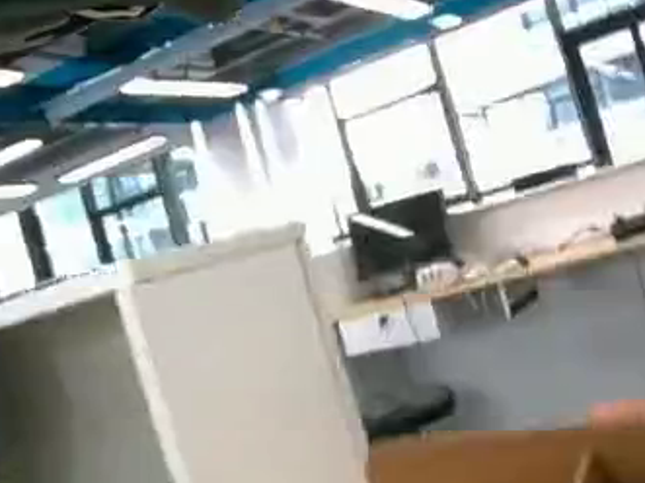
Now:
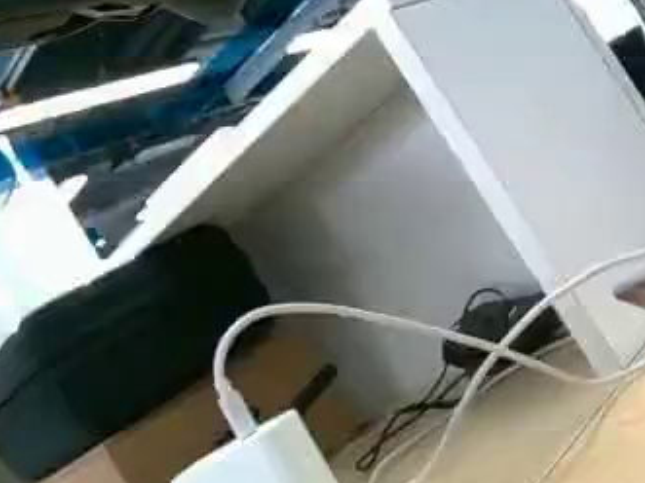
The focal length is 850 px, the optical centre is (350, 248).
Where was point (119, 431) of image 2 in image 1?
out of view
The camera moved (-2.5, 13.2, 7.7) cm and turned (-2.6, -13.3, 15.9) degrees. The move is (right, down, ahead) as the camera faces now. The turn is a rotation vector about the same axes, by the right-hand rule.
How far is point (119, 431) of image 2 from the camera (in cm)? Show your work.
Match in image 1: out of view, so can't triangulate
Estimated depth ≈ 53.1 cm
